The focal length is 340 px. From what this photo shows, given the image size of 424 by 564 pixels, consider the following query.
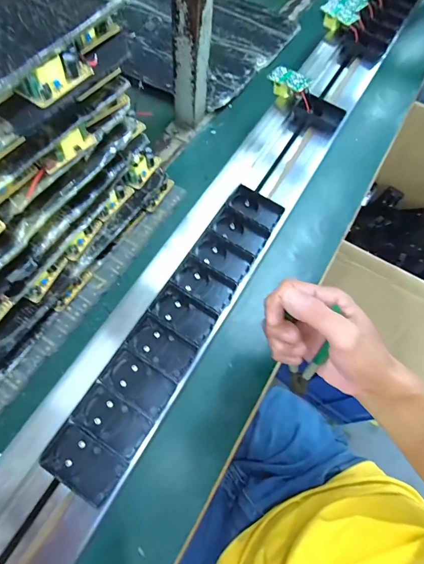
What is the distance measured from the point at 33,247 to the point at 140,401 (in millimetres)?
200

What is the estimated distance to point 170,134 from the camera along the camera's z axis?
1.880 feet

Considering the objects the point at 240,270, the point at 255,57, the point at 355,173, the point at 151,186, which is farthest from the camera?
the point at 255,57

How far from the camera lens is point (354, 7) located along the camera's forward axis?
0.620 m

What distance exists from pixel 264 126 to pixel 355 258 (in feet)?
0.838

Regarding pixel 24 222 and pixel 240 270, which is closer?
pixel 24 222

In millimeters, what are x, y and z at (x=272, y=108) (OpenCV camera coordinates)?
(92, -266, 527)

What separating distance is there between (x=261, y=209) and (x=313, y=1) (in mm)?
645

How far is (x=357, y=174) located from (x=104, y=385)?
0.514 metres

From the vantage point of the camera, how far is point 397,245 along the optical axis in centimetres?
89.7

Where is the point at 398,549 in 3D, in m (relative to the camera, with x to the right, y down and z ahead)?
(0.196, 0.282, 0.366)

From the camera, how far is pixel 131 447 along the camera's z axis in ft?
1.082

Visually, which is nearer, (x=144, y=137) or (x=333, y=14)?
(x=144, y=137)

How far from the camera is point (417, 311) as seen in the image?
565 mm

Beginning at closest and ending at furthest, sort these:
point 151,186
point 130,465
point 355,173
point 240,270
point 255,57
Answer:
point 130,465 < point 240,270 < point 151,186 < point 355,173 < point 255,57

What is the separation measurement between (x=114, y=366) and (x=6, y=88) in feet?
0.866

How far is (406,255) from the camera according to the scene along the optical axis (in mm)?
869

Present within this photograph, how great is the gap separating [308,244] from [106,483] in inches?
15.78

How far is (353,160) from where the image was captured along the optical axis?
605 millimetres

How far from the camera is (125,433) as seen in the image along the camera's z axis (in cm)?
33.2

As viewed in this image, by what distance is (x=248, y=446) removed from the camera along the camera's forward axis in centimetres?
51.0

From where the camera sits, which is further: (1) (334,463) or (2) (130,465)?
(1) (334,463)

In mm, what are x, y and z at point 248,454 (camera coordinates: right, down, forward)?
(53, 257, 509)
